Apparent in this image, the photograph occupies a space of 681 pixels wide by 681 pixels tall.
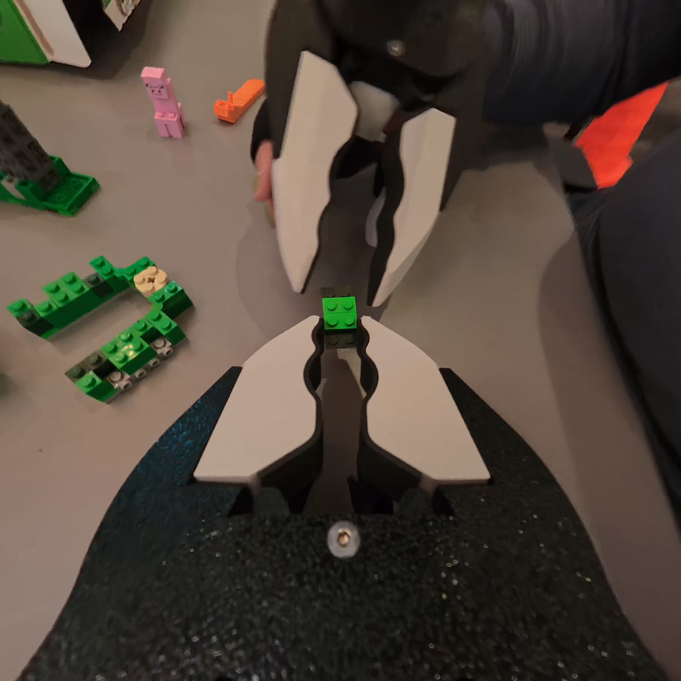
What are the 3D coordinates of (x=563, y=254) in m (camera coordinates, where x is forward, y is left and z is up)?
(0.223, -0.174, 0.067)

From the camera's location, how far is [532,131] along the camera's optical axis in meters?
0.298

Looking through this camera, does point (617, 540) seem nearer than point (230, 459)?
No

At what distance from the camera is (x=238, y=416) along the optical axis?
7.7 centimetres

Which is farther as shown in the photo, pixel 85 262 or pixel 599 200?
pixel 599 200

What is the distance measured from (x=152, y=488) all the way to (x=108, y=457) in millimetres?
100

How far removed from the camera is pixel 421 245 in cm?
14.3

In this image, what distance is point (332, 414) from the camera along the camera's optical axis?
0.152m

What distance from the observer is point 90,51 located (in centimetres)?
27.1

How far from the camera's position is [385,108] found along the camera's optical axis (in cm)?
14.0

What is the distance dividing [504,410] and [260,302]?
0.157m

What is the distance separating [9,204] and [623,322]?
39.5 cm

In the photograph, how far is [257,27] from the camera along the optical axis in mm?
331

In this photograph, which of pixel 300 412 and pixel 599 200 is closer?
pixel 300 412

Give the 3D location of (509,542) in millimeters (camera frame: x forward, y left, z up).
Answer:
(53, -31, -37)

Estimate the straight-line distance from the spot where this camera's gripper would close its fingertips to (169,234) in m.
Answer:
0.137

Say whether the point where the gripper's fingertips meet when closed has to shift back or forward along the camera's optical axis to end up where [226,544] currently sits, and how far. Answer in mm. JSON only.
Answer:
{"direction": "back", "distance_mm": 95}

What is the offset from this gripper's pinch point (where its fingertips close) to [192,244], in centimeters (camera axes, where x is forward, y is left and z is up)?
(4.5, 9.8, 5.5)

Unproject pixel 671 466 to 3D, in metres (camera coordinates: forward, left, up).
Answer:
(0.159, -0.184, -0.070)

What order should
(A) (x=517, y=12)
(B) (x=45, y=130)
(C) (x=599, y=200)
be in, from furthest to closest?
(C) (x=599, y=200) → (B) (x=45, y=130) → (A) (x=517, y=12)

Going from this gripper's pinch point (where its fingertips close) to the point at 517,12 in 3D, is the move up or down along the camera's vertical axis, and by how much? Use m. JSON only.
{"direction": "up", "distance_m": 0.215}

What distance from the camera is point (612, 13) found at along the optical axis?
20.7 cm

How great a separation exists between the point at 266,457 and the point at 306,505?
81 mm

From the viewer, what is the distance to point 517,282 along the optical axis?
20.5 centimetres

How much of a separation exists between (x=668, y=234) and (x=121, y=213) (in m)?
0.330

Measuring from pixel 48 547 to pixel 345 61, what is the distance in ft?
0.759

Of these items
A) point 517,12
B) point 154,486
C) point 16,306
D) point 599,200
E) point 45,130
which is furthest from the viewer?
point 599,200
